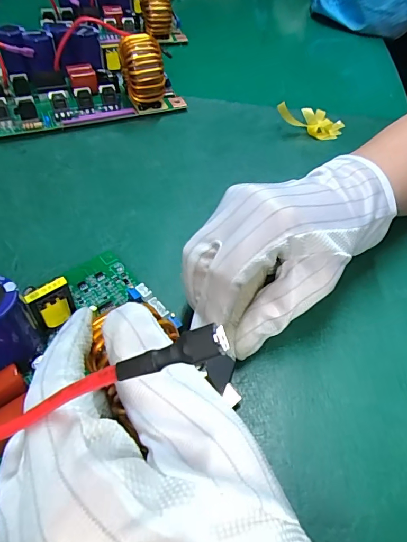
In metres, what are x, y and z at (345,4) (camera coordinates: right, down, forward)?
(0.219, -0.412, 0.585)

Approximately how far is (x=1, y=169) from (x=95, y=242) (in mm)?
127

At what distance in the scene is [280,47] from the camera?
787mm

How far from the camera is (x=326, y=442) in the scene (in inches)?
8.43

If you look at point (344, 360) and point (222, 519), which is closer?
point (222, 519)

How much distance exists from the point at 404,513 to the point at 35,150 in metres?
0.376

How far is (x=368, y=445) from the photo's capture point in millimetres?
213

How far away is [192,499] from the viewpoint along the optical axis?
0.357ft

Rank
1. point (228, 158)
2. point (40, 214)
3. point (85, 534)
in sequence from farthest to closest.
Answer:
point (228, 158) > point (40, 214) > point (85, 534)

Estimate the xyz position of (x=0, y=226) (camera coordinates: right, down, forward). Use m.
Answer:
(-0.152, -0.034, 0.309)

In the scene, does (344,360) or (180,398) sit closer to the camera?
(180,398)

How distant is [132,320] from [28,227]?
0.191 m

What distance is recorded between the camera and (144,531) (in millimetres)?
104

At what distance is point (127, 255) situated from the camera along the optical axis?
0.960 feet

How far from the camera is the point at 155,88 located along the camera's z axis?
0.390 metres

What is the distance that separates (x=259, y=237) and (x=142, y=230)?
0.130 metres

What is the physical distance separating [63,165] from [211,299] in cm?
22.1

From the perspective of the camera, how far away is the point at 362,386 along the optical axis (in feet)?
0.764

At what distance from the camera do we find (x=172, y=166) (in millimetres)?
360

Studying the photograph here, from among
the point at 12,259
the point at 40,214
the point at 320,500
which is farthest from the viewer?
the point at 40,214

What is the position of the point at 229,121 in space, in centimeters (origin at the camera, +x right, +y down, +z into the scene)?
(2.8, -15.8, 41.2)

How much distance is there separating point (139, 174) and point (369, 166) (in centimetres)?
19.1

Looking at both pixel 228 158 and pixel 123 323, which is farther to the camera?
pixel 228 158
